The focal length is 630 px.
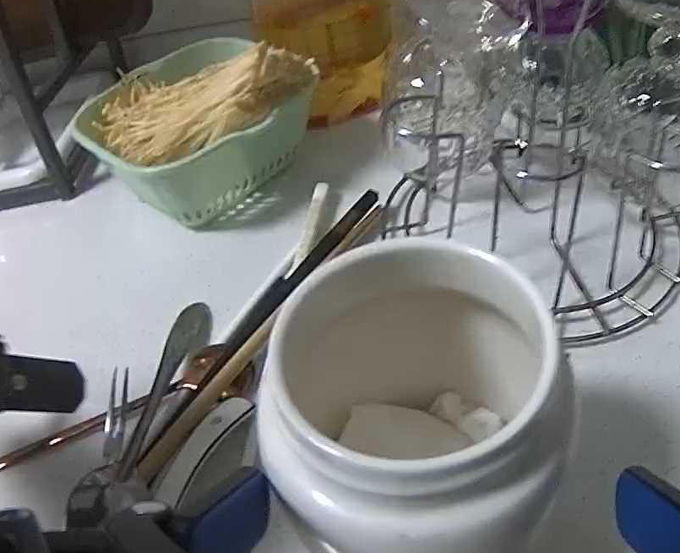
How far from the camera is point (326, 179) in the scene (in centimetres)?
39.0

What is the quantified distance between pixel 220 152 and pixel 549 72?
0.173 m

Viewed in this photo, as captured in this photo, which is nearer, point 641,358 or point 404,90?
point 641,358

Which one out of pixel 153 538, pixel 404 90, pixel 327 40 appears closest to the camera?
pixel 153 538

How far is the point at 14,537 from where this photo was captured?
0.247 feet

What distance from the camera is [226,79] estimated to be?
335 mm

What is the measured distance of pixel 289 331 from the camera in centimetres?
14.0

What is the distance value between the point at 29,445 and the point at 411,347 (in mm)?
223

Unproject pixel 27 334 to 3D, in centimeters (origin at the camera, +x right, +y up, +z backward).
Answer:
(-18.6, -3.0, -33.5)

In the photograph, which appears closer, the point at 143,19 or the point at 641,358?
the point at 641,358

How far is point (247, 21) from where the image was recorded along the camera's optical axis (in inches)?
19.61

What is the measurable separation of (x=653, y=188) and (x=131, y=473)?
0.966ft

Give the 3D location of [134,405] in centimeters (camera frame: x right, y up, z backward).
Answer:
(-10.1, -6.0, -28.7)

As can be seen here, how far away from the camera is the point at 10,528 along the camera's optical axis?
77 mm

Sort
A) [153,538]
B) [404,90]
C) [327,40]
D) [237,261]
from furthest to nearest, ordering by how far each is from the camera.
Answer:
[327,40] → [237,261] → [404,90] → [153,538]

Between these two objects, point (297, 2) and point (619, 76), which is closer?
point (619, 76)

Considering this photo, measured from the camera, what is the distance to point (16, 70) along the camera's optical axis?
35.0 cm

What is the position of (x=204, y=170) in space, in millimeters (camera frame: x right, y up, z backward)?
(-74, 57, -329)

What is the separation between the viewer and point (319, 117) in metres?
0.423

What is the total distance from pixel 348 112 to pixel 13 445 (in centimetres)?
30.2

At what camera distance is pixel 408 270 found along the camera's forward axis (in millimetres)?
147

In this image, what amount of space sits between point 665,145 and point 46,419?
1.114 ft

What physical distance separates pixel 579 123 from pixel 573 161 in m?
0.032
